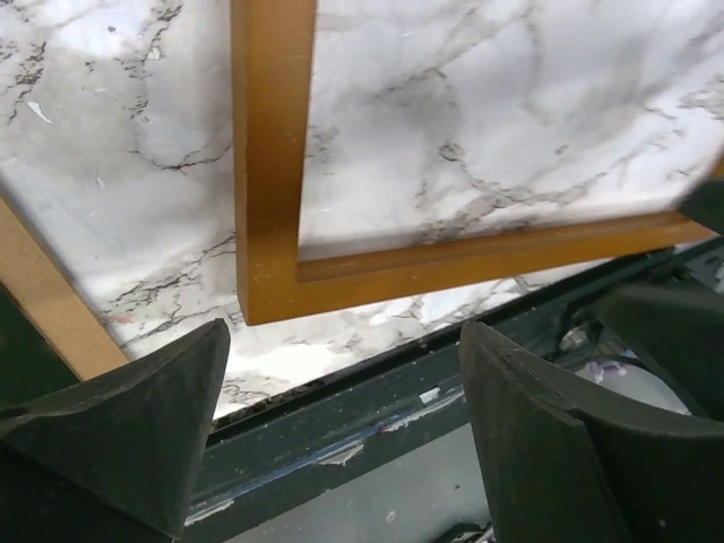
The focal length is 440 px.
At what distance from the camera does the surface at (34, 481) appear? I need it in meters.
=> 0.06
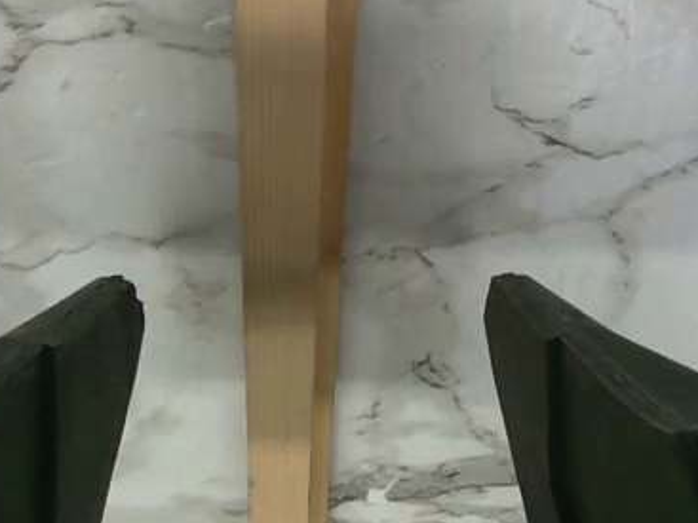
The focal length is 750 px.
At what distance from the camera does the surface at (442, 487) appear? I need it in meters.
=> 0.22
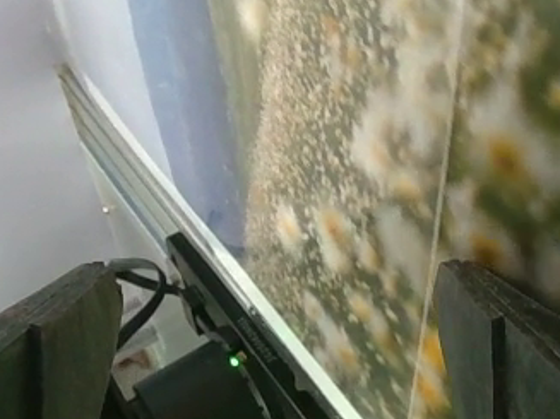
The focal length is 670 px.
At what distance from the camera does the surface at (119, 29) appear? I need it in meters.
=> 0.31
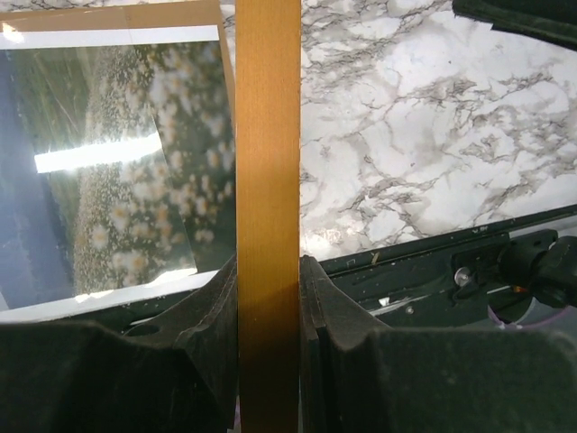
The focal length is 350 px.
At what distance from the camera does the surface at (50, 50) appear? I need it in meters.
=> 0.36
